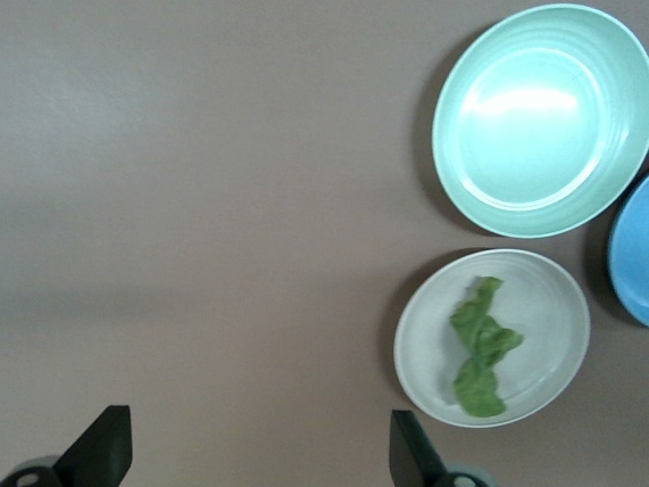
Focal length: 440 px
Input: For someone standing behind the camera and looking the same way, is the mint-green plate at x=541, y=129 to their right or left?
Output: Right
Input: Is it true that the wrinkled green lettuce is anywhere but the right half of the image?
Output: No
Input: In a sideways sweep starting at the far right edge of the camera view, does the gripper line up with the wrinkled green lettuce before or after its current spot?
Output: Before
